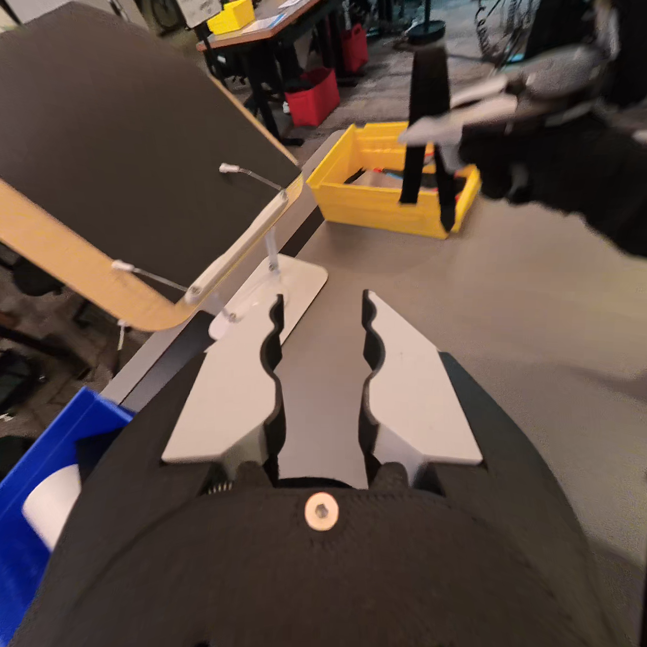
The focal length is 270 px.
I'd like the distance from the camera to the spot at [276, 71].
About 92.1 inches.

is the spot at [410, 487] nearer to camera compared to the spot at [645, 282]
Yes

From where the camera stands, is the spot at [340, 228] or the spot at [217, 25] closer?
The spot at [340, 228], by the look of it.

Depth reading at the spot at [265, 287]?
21.6 inches from the camera.

